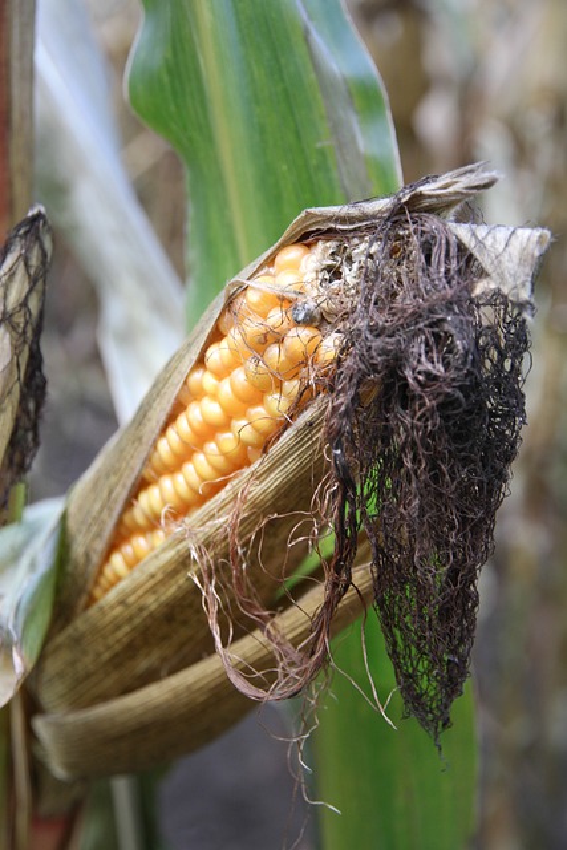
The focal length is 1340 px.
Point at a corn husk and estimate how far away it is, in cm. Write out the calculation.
Location: (161, 600)
Edge pixels: (55, 770), (480, 165)
Apparent span = sqrt((480 - 55)**2 + (770 - 165)**2) = 739 px
Real span ~ 18.0 cm
Distance from the camera = focal length * real span / apparent span = 1340 * 18.0 / 739 = 32.6 cm
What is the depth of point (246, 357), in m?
0.273
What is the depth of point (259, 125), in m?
0.345
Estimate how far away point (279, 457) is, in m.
0.268
